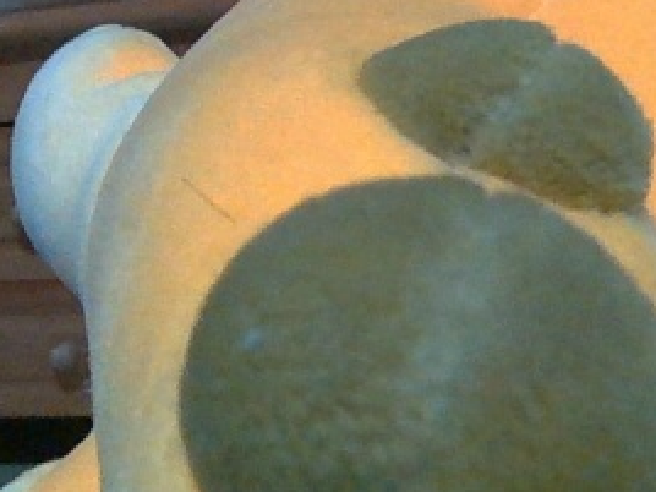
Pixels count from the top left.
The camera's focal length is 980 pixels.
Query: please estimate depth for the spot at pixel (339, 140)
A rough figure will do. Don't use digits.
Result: three inches
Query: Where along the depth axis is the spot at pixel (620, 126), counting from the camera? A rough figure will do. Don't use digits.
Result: three inches
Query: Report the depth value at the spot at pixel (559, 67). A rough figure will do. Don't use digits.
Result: three inches
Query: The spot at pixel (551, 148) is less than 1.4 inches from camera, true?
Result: no
